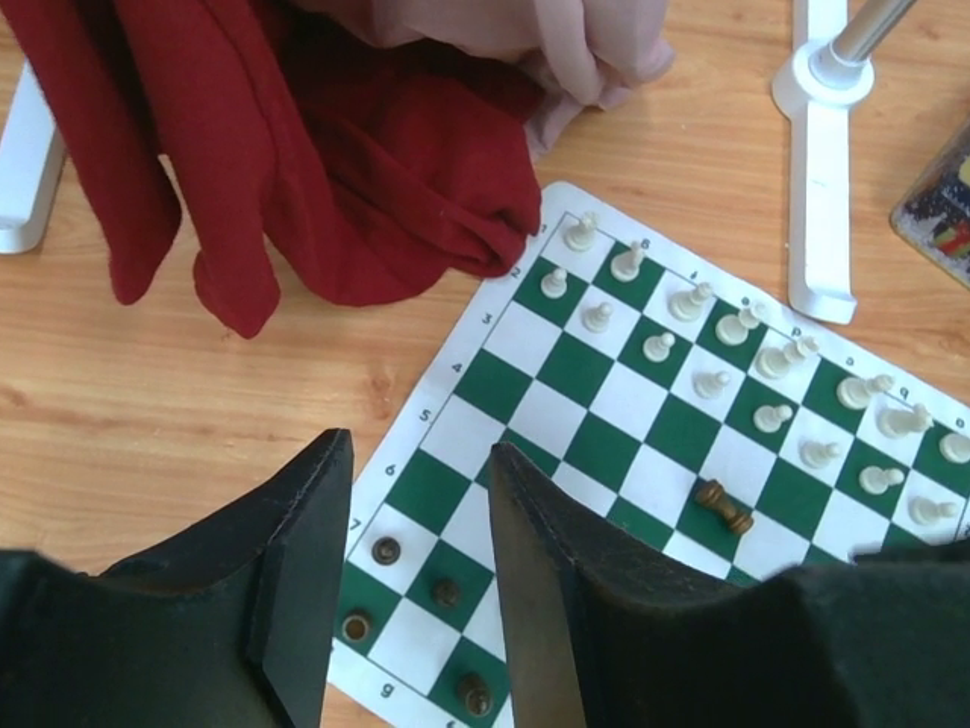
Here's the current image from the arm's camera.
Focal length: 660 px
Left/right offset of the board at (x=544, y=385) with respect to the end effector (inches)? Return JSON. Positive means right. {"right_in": 2.8}
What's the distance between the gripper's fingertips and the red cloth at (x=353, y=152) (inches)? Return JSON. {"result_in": 11.3}
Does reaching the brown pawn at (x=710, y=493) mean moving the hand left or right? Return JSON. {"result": "right"}
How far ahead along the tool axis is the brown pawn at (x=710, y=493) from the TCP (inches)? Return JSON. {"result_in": 4.1}
